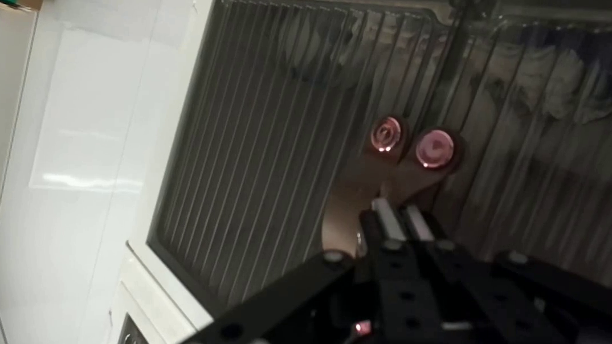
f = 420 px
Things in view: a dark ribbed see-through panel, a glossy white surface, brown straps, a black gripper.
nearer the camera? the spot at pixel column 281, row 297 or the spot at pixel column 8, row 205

spot at pixel column 281, row 297

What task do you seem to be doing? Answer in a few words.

Opening a cabinet or drawer

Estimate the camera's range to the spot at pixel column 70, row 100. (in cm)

152.9

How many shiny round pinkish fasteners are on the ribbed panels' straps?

There are two shiny round fasteners on the straps.

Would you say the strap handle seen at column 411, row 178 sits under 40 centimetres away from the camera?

Yes.

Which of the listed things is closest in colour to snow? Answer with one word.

Surface

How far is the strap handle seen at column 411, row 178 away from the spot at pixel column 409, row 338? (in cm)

8.6

